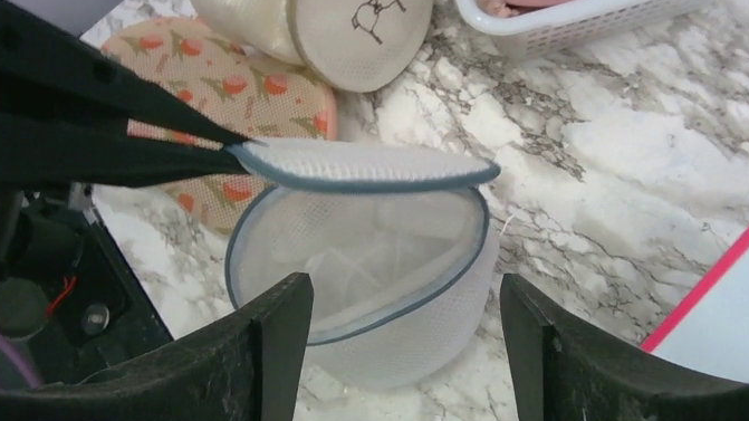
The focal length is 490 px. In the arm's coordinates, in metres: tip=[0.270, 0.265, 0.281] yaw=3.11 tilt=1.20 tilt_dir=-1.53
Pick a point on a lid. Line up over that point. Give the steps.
Lid: pixel (362, 162)
Going straight down, the gripper lands at: (479, 341)
Offset right in the image ≈ -0.034 m
Offset up in the image ≈ 0.071 m
Image right, in the arm's axes = (cos(yaw), sin(yaw)) = (cos(3.11), sin(3.11)) = (-1.000, 0.032)
Image up, in the arm's axes = (-sin(yaw), cos(yaw)) = (-0.032, -1.000)
Move = offset right × image right + offset up × image up = -0.034 × (-1.000, 0.032) + 0.071 × (-0.032, -1.000) = (0.032, -0.072) m
Target = tip + move = (0.270, 0.265) + (0.032, -0.072) = (0.302, 0.193) m
Distance to move = √(0.032² + (-0.072)²) = 0.079 m
Lined up before the move (within 0.02 m)? 0.079 ≥ 0.02, so no
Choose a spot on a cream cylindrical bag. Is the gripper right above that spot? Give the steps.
Cream cylindrical bag: pixel (327, 7)
Going straight down, the gripper lands at: (479, 341)
Offset right in the image ≈ -0.101 m
Offset up in the image ≈ 0.262 m
Image right, in the arm's axes = (cos(yaw), sin(yaw)) = (cos(3.11), sin(3.11)) = (-1.000, 0.032)
Image up, in the arm's axes = (-sin(yaw), cos(yaw)) = (-0.032, -1.000)
Move = offset right × image right + offset up × image up = -0.101 × (-1.000, 0.032) + 0.262 × (-0.032, -1.000) = (0.093, -0.265) m
Target = tip + move = (0.270, 0.265) + (0.093, -0.265) = (0.363, 0.000) m
Distance to move = √(0.093² + (-0.265)²) = 0.281 m
Lined up (within 0.02 m)? 0.281 ≥ 0.02, so no
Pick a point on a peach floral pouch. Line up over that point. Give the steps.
Peach floral pouch: pixel (228, 85)
Going straight down, the gripper lands at: (479, 341)
Offset right in the image ≈ -0.229 m
Offset up in the image ≈ 0.247 m
Image right, in the arm's axes = (cos(yaw), sin(yaw)) = (cos(3.11), sin(3.11)) = (-1.000, 0.032)
Image up, in the arm's axes = (-sin(yaw), cos(yaw)) = (-0.032, -1.000)
Move = offset right × image right + offset up × image up = -0.229 × (-1.000, 0.032) + 0.247 × (-0.032, -1.000) = (0.221, -0.254) m
Target = tip + move = (0.270, 0.265) + (0.221, -0.254) = (0.491, 0.011) m
Distance to move = √(0.221² + (-0.254)²) = 0.337 m
Lined up before the move (within 0.02 m)? 0.337 ≥ 0.02, so no
